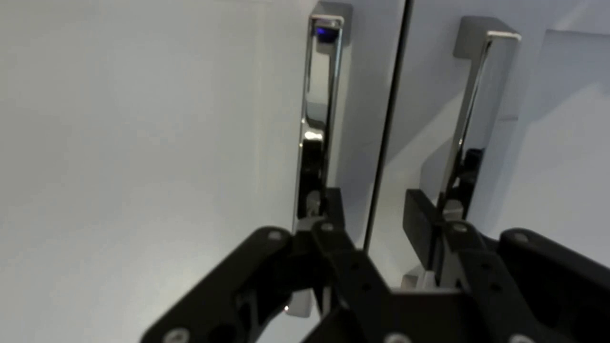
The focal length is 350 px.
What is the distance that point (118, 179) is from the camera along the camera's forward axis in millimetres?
221

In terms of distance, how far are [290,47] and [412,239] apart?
0.364 feet

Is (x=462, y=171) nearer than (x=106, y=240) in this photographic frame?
Yes

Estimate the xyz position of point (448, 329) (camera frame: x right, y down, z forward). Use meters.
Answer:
(0.033, 0.037, 0.083)

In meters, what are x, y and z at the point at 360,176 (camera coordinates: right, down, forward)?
(0.030, 0.002, 0.200)

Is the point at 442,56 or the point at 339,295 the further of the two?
the point at 442,56

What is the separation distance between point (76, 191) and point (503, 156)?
0.26m

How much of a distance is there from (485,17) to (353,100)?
0.07 metres

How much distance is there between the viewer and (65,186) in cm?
22.3

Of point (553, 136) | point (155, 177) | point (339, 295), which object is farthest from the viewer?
point (155, 177)

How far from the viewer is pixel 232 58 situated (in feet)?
0.60

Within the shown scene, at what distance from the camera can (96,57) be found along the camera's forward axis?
0.19 m

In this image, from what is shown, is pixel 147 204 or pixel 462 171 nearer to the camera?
pixel 462 171

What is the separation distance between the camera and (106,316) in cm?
26.9

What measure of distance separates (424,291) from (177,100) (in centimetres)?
16.5

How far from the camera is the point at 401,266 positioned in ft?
0.70

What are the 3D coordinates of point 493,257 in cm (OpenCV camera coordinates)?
(5.4, 2.4, 10.1)

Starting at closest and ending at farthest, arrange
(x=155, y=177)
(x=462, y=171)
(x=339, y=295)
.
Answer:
(x=339, y=295)
(x=462, y=171)
(x=155, y=177)

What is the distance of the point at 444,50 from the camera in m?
0.17

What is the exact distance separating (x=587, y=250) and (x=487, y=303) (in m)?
0.17

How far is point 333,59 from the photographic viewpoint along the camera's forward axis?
0.14 metres

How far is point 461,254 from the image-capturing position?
0.10m

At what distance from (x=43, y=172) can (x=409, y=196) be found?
0.22 meters
